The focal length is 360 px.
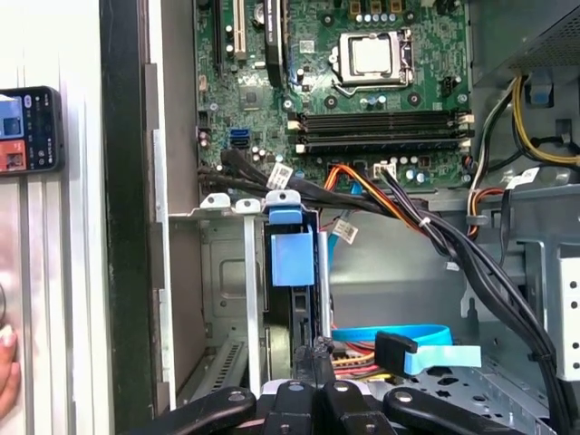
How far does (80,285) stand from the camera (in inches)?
13.33

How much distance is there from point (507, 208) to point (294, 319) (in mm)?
180

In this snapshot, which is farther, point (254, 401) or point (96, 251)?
point (96, 251)

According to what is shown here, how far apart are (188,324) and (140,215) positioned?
138 millimetres

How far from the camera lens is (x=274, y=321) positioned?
186 millimetres

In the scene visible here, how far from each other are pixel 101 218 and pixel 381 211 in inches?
10.10

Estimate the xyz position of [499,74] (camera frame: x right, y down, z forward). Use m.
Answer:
(0.181, -0.127, 0.306)

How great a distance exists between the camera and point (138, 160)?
0.16 meters

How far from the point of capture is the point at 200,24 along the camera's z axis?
322 millimetres

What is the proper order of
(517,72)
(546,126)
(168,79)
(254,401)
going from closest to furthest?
(254,401)
(168,79)
(517,72)
(546,126)

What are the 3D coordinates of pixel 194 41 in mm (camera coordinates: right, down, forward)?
(-88, -166, 328)

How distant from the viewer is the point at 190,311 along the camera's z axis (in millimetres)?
284

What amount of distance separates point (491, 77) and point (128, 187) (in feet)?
1.02

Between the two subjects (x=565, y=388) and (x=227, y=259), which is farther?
(x=227, y=259)

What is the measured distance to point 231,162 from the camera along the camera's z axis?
0.27 m

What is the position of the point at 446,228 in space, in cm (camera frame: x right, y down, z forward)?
(11.5, 0.5, 26.3)

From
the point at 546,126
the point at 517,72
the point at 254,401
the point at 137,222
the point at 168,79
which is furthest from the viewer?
the point at 546,126

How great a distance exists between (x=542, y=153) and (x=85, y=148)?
0.40 m

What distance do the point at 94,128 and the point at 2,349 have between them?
0.22 m

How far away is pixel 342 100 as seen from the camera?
322 millimetres

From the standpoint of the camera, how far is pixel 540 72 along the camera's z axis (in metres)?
0.30

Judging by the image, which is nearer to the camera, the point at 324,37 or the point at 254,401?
the point at 254,401

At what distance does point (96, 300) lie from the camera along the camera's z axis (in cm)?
33.8
